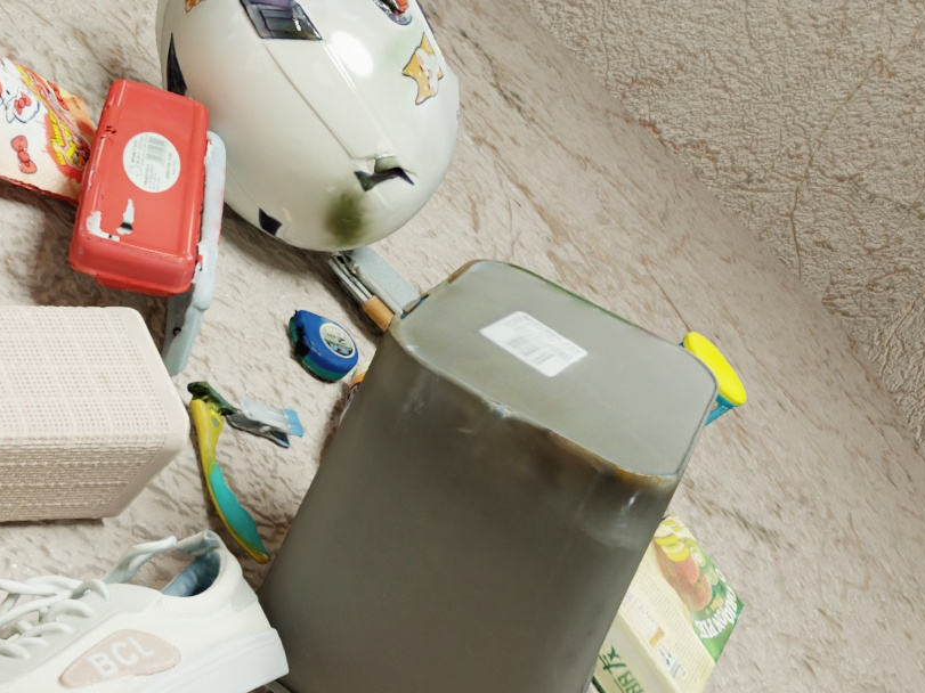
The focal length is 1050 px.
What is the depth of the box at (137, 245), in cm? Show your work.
Edge pixels: (208, 115), (165, 365)
Physical span ≈ 17.2 cm
Span in pixels = sqrt((208 - 165)^2 + (365 - 115)^2) = 254 px
Distance from the camera = focal length * physical span / span in pixels = 1050 * 17.2 / 254 = 71.1 cm
